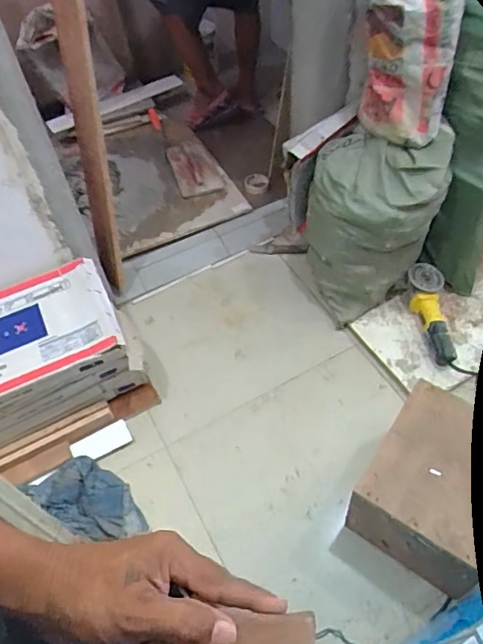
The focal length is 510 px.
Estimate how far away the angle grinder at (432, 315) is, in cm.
140.0
